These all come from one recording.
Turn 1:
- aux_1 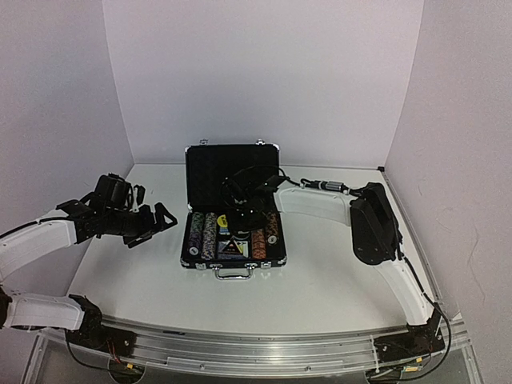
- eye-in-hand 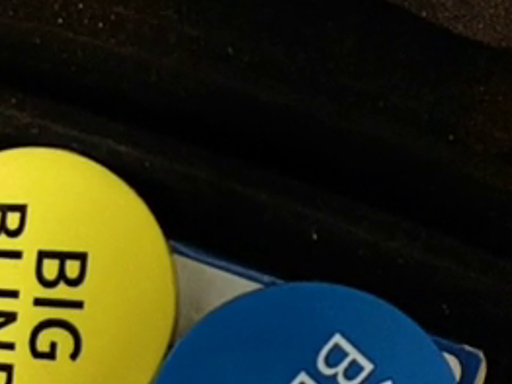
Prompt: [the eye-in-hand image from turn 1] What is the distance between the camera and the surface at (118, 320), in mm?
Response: about 99 mm

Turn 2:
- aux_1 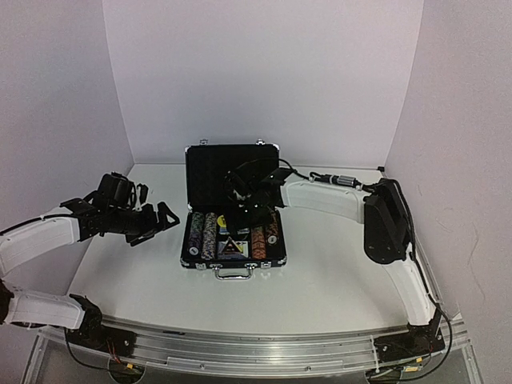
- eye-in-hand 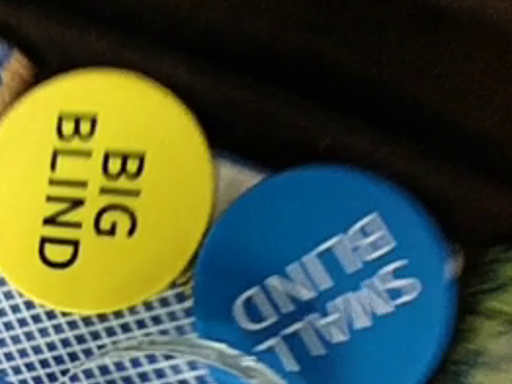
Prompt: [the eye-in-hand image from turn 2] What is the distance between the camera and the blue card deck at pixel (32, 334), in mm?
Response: about 130 mm

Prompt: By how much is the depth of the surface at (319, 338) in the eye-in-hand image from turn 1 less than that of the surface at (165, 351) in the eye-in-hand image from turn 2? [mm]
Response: 29 mm

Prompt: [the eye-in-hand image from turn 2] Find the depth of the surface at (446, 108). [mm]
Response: about 126 mm

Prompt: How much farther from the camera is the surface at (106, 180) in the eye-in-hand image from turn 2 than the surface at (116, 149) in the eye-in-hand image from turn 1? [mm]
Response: 33 mm

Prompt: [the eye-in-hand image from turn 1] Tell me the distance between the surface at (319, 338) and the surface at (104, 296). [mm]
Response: about 33 mm

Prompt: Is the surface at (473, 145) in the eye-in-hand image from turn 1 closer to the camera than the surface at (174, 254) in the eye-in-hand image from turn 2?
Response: yes

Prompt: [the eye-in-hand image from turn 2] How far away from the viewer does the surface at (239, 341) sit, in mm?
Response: about 124 mm

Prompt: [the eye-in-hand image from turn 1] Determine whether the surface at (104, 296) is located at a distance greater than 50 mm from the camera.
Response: yes

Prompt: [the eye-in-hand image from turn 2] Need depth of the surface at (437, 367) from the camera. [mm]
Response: about 126 mm

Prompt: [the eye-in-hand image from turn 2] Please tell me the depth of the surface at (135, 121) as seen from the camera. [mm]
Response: about 132 mm

